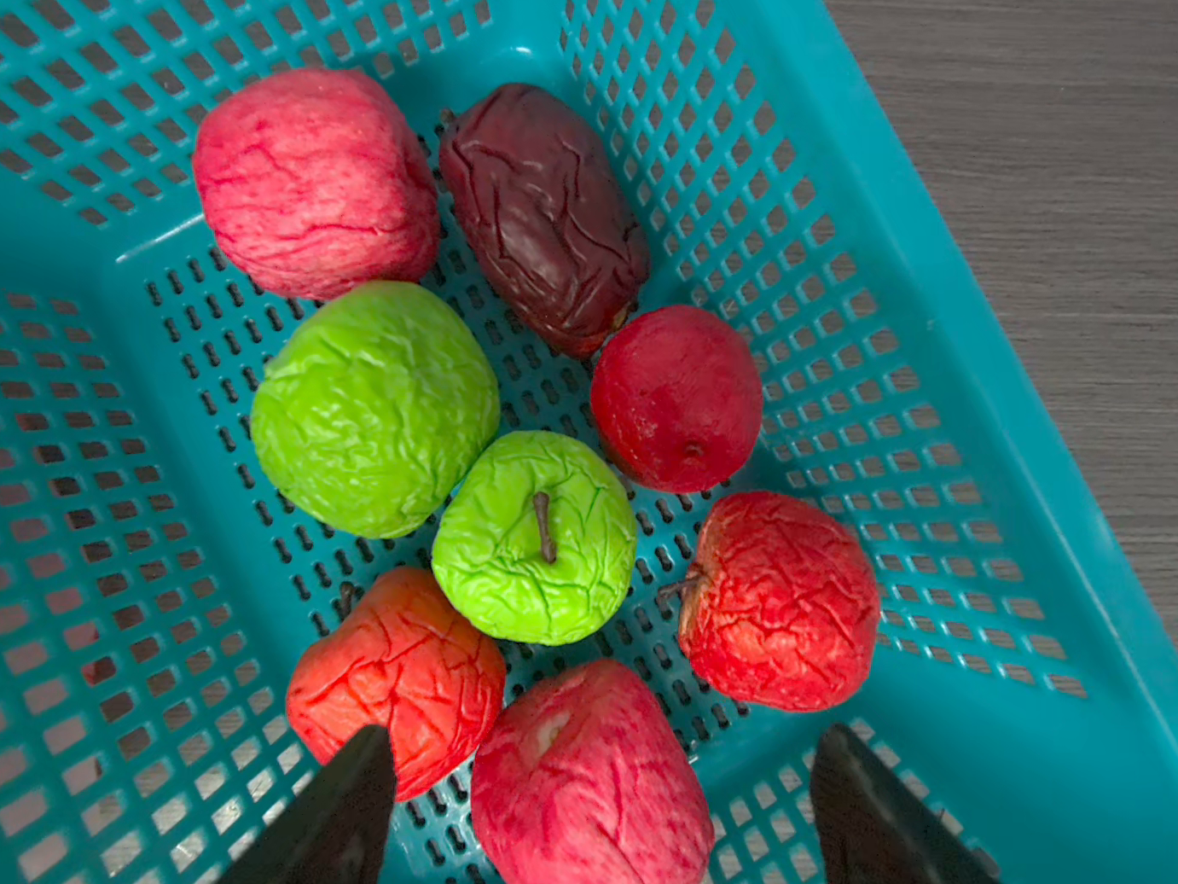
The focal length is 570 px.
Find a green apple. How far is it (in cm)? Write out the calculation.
Pixel: (538, 535)
Opposite edges: (443, 515), (634, 560)
Size in the image = √((634 − 443)² + (560 − 515)²) = 196 px
Physical size ≈ 5.6 cm
Depth = focal length × physical size / size in the image = 570 × 5.6 / 196 = 16.3 cm
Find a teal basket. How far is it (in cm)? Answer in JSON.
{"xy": [84, 588], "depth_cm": 17.0}
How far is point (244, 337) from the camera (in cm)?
22.2
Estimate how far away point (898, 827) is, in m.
0.070
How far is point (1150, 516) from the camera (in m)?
0.239
